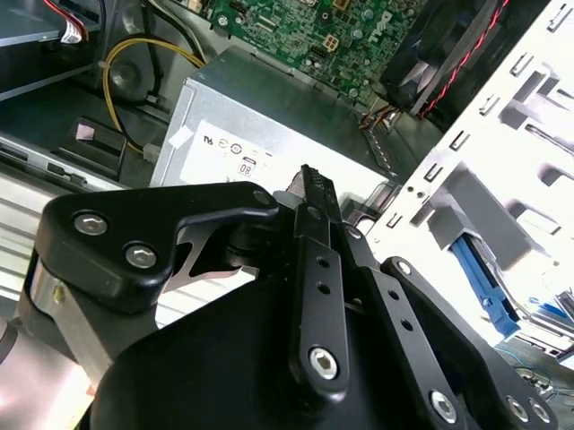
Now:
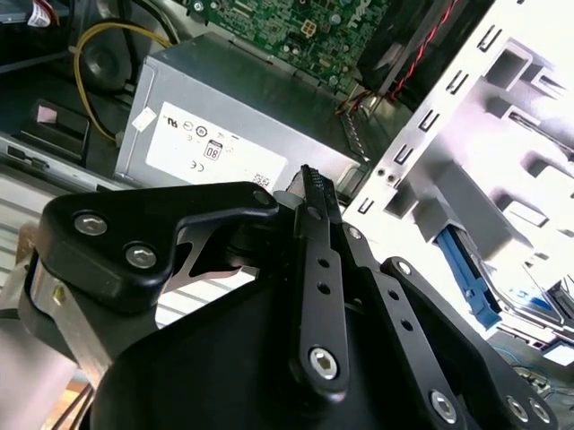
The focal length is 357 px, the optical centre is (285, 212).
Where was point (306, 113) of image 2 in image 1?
[332, 128]
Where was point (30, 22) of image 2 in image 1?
[63, 40]
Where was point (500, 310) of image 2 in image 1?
[518, 319]
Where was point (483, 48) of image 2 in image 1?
[515, 73]
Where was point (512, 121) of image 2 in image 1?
[528, 132]
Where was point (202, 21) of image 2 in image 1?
[225, 34]
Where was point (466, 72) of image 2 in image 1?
[498, 95]
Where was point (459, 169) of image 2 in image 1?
[474, 178]
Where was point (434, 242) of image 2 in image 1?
[449, 250]
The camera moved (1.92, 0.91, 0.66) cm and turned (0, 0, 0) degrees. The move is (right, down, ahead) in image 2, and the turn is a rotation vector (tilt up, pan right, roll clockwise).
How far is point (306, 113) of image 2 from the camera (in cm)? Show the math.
In image 1: (332, 128)
Lens distortion: small
Corrected for the turn = (332, 128) rotated by (0, 0, 0) degrees = (332, 128)
Parallax in x = 332 - 306 = 26 px
Pixels from centre = 332 - 285 = 47 px
Depth = (focal length × move right - pixels from centre × move ahead) / parallax = (357 × 1.92 - 47 × 0.66) / 26 = (685.44 - 31.02) / 26 = 654.42 / 26 = 25.2 cm
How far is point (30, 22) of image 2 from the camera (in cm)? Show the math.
In image 1: (63, 40)
Lens distortion: small
Corrected for the turn = (63, 40) rotated by (0, 0, 0) degrees = (63, 40)
Parallax in x = 63 - 30 = 33 px
Pixels from centre = 63 - 285 = -222 px
Depth = (focal length × move right - pixels from centre × move ahead) / parallax = (357 × 1.92 - (-222) × 0.66) / 33 = (685.44 - (-146.52)) / 33 = 831.96 / 33 = 25.2 cm
